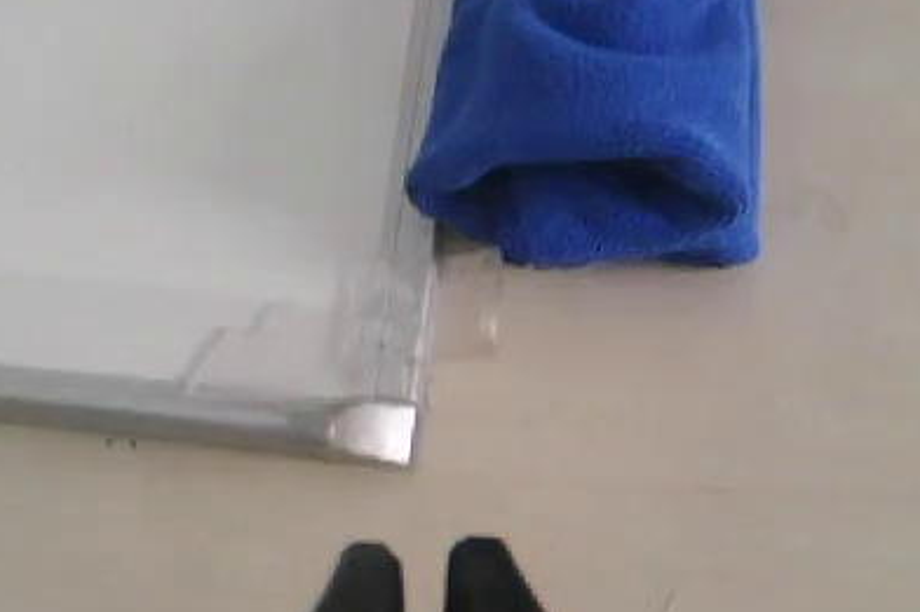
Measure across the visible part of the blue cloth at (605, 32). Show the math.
Physical size: about 7.5 cm
Edge pixels: (451, 27), (759, 37)
Size in the image = sqrt((759 - 451)^2 + (37 - 27)^2) = 308 px
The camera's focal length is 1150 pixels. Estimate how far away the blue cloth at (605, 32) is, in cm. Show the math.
Depth = focal length * physical size / size in the image = 1150 * 7.5 / 308 = 28.0 cm
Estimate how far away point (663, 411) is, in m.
0.280
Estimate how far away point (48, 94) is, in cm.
33.3
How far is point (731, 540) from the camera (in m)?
0.270
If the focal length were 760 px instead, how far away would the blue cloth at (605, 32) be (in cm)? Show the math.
Depth = focal length * physical size / size in the image = 760 * 7.5 / 308 = 18.5 cm
